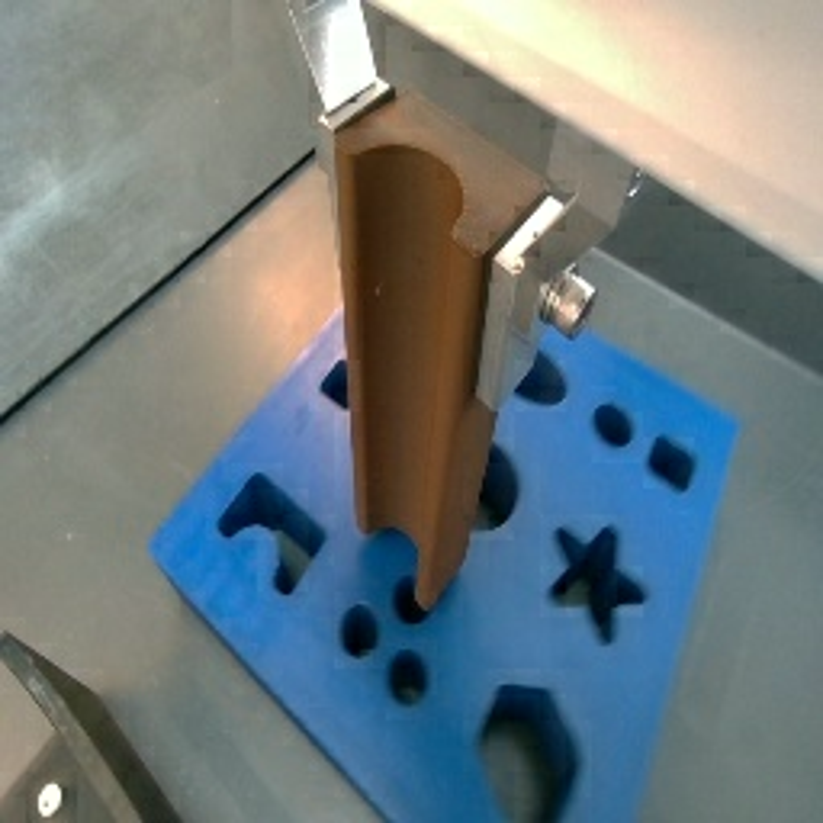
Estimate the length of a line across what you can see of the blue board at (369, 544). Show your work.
Actual span: about 24.6 cm
Edge pixels: (189, 496), (685, 629)
Span in pixels = sqrt((685 - 189)^2 + (629 - 496)^2) = 514 px
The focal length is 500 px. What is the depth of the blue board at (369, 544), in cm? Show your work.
Depth = focal length * actual span / span in pixels = 500 * 24.6 / 514 = 23.9 cm
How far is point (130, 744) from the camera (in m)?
0.252
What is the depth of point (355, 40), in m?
0.123
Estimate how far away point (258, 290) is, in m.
0.400
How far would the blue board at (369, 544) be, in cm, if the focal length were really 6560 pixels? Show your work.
Depth = focal length * actual span / span in pixels = 6560 * 24.6 / 514 = 314.0 cm
